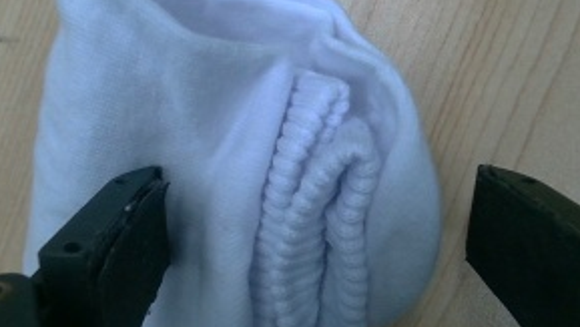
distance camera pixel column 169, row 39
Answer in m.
approximately 0.095 metres
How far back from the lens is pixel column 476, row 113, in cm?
approximately 11.4 centimetres
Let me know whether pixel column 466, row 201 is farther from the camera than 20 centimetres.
no
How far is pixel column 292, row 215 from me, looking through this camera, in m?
approximately 0.089 metres
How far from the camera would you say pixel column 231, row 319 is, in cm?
approximately 8.9 centimetres
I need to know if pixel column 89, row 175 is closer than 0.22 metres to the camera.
yes
